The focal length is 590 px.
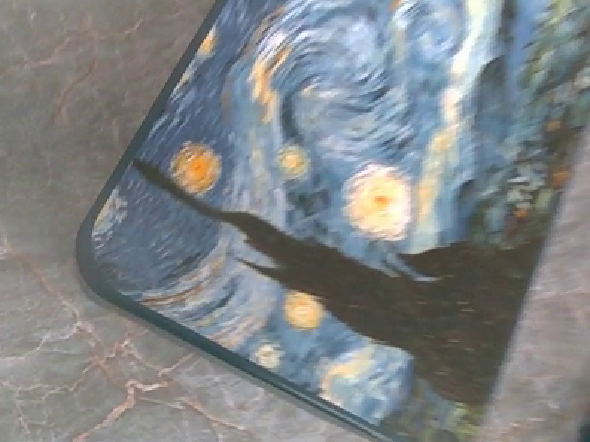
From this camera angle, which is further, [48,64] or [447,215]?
[48,64]

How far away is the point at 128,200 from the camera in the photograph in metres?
0.147

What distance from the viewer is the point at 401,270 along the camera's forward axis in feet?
0.562

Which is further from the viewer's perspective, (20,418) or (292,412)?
(292,412)

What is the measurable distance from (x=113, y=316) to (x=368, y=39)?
0.129 m

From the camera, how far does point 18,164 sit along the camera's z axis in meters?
0.209

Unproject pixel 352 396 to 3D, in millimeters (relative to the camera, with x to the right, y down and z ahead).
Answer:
(16, 49, 158)

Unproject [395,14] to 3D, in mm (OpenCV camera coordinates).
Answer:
(31, -63, 187)

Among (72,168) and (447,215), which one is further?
(72,168)

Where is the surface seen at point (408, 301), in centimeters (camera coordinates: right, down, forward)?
(3.3, 2.4, 17.0)

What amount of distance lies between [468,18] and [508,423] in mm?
178

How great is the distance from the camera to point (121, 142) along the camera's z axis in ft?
0.735

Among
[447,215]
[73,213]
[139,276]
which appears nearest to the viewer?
[139,276]

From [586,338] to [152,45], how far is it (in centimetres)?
24.5

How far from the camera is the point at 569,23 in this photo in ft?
0.705

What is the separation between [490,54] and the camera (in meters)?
0.198

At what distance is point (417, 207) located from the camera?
0.582 ft

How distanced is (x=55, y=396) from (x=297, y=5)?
151 millimetres

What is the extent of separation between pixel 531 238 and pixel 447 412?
0.209ft

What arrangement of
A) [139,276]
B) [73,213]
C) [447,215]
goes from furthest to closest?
[73,213]
[447,215]
[139,276]

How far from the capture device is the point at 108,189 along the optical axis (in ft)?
0.486

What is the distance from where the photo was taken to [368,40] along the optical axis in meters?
0.181
